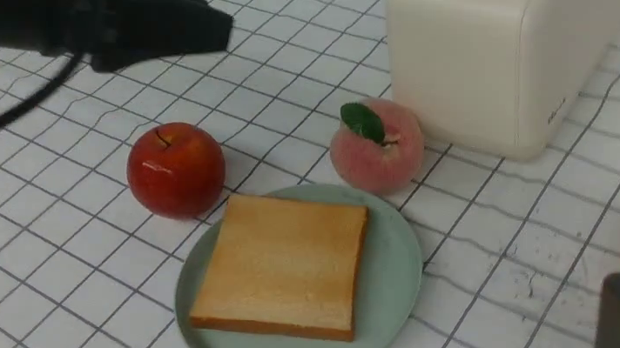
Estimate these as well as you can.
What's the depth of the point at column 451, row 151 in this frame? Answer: The depth is 0.684 m.
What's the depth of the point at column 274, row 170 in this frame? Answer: The depth is 0.711 m.
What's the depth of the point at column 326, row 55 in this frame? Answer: The depth is 0.826 m.
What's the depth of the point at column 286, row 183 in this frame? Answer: The depth is 0.695 m.
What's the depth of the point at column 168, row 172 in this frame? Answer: The depth is 0.633 m.
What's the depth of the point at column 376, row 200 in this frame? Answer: The depth is 0.629 m.
